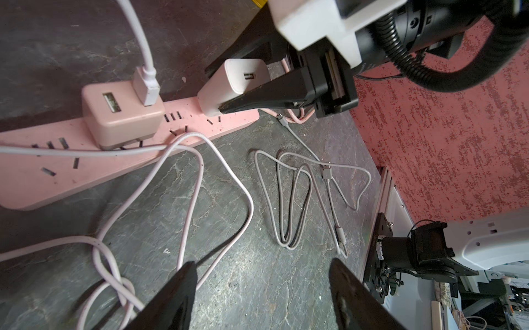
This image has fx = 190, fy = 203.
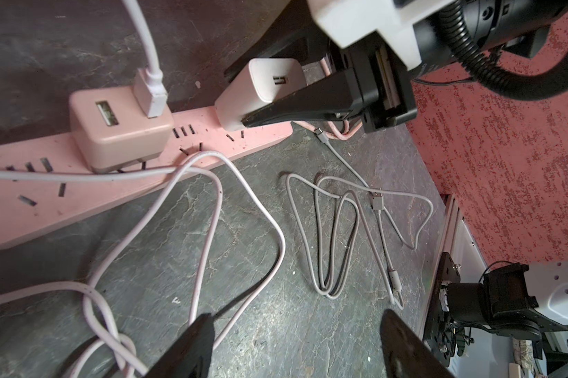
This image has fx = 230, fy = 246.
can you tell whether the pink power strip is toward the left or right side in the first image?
left
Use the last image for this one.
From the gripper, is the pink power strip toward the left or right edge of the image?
left
